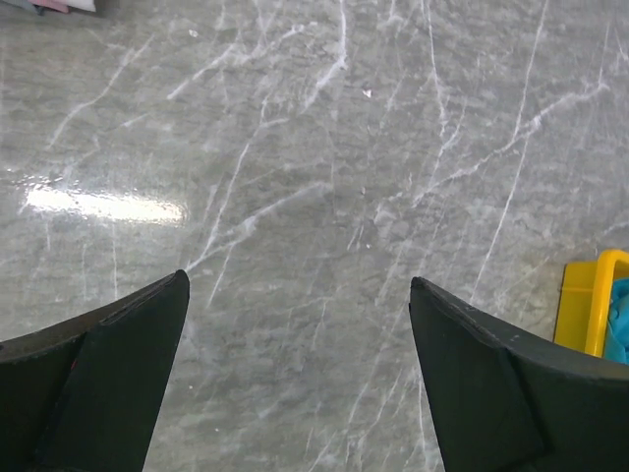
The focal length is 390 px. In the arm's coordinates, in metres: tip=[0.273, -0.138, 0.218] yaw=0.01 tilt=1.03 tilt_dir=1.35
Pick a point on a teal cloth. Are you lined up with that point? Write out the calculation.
Teal cloth: at (616, 339)
Where the gripper would land if lowered straight down: (224, 281)
Offset right in the picture ≈ 0.390 m
Offset up in the picture ≈ -0.057 m
Picture right, in the arm's axes = (cos(yaw), sin(yaw)) = (cos(0.01), sin(0.01)) = (1.000, 0.010)
Picture up, in the arm's axes = (-sin(yaw), cos(yaw)) = (-0.010, 1.000)
Move = offset right × picture right + offset up × picture up = 0.390 × (1.000, 0.010) + (-0.057) × (-0.010, 1.000) = (0.391, -0.053) m
Goal = tip + move = (0.273, -0.138) + (0.391, -0.053) = (0.664, -0.191) m
Distance to move = √(0.391² + (-0.053)²) = 0.395 m
Lined up (within 0.02 m)? 0.395 ≥ 0.02, so no
